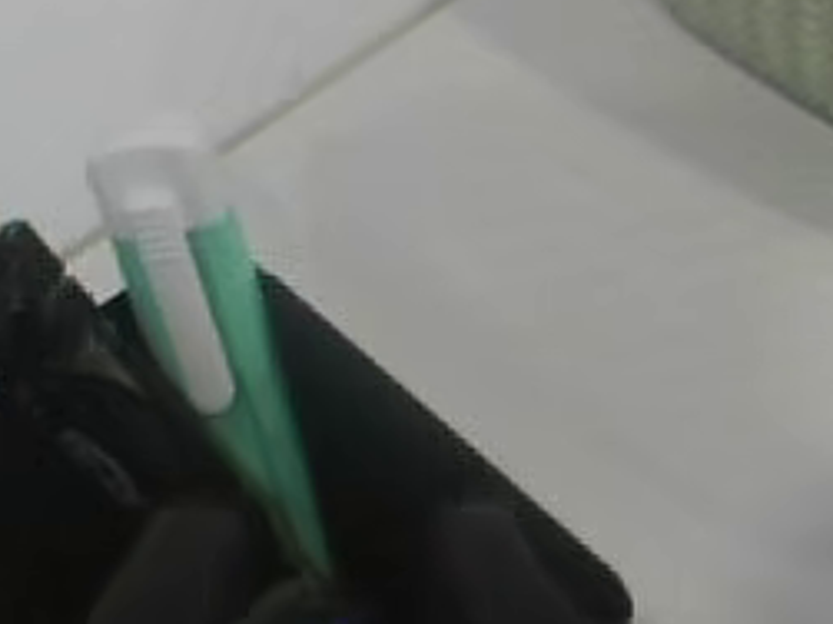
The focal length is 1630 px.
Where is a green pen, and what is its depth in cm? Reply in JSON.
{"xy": [187, 263], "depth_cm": 19.0}
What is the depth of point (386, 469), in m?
0.19
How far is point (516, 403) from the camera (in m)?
0.31
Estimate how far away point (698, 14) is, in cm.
35.5
